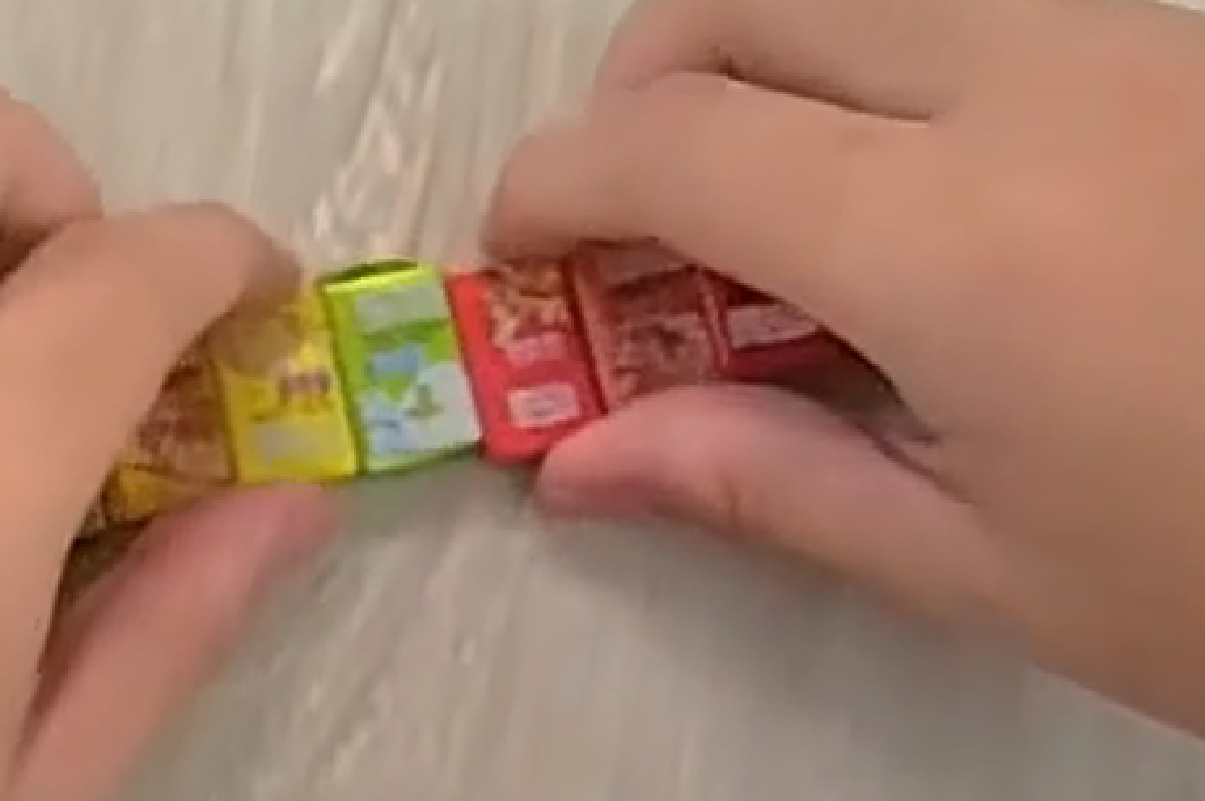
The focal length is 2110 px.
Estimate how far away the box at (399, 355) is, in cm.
27.9
